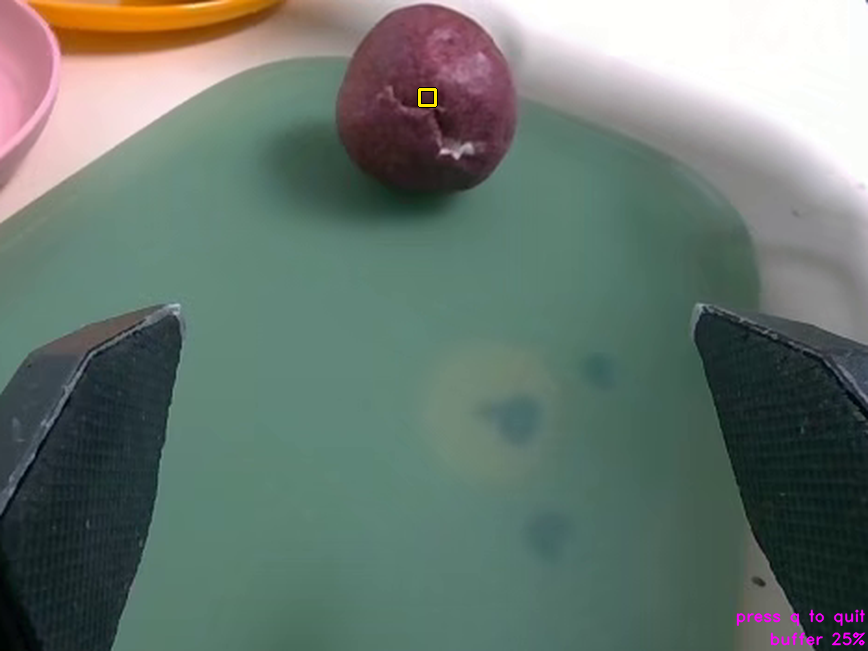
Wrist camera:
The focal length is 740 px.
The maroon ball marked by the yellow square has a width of 5.7 cm.
